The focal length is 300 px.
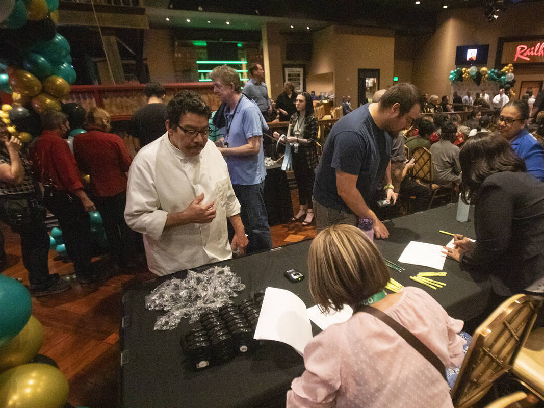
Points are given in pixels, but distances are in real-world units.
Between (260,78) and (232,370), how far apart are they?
14.3 feet

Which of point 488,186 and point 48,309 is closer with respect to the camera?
point 488,186

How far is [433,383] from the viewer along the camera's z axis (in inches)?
29.8

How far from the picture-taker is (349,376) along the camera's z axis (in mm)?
739

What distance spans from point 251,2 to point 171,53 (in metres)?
3.37

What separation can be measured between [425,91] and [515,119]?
12281 millimetres

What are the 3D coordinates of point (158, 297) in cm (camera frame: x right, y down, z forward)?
(-47, 39, 126)

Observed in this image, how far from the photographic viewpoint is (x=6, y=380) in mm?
1014

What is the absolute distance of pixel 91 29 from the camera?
266 inches

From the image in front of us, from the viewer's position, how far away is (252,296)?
1.22 meters

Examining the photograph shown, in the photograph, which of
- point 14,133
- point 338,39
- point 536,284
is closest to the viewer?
point 536,284

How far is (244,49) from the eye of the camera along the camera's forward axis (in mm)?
10245

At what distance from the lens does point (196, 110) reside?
4.37 feet

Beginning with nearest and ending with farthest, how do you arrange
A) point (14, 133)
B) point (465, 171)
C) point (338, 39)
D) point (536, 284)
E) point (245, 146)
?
point (536, 284) → point (465, 171) → point (245, 146) → point (14, 133) → point (338, 39)

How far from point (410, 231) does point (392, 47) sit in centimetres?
1155

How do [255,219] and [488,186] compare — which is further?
[255,219]

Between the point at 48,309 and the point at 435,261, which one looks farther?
the point at 48,309

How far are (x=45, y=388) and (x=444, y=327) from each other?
1.30 meters

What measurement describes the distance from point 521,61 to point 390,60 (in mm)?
4792

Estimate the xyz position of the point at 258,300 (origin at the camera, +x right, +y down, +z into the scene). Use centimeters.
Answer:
(-5, 38, 117)

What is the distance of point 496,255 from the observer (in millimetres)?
1282

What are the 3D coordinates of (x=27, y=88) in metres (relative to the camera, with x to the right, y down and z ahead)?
(-2.15, -1.02, 2.72)

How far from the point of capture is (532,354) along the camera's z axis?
1254mm
